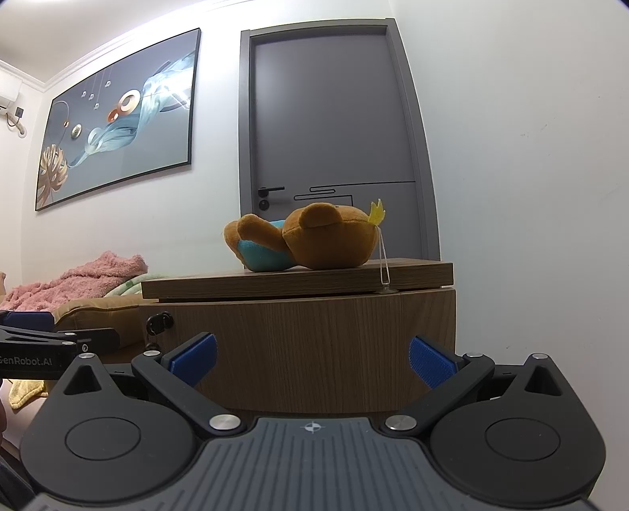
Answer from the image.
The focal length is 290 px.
Q1. Based on this photo, what's the distance between point (120, 236) and point (473, 42) (centimeters)? Number only.
A1. 188.9

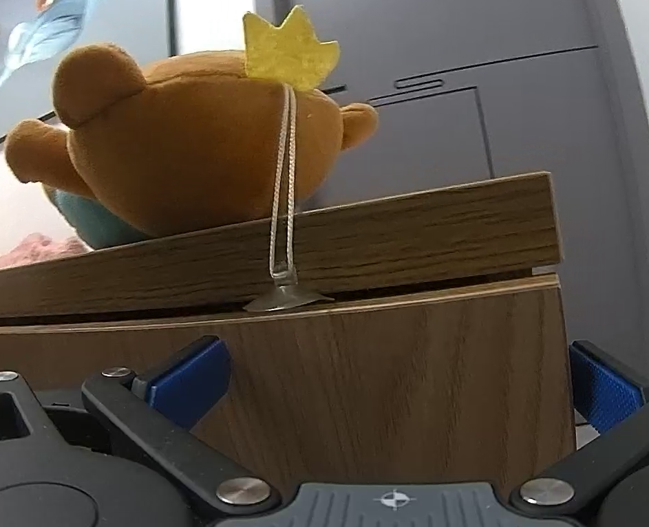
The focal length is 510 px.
Q2. Based on this photo, what's the distance between point (281, 258) and point (74, 423) (centimeters)? Number only.
A2. 8.4

